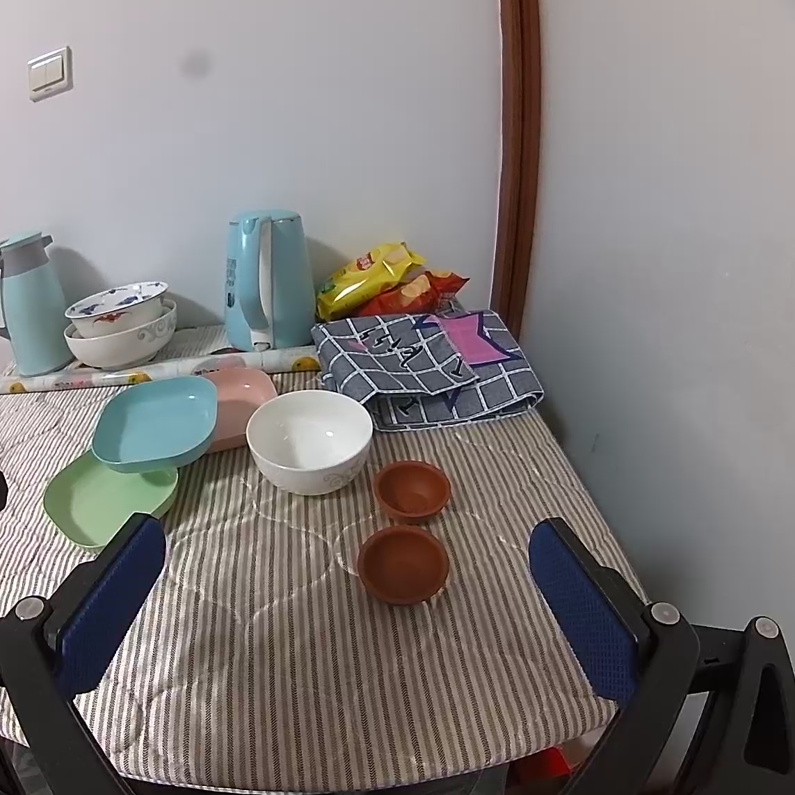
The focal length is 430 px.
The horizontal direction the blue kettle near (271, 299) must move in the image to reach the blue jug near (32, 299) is left.
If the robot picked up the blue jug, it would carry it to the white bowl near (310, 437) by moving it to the right in the frame.
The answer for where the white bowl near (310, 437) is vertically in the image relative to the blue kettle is down.
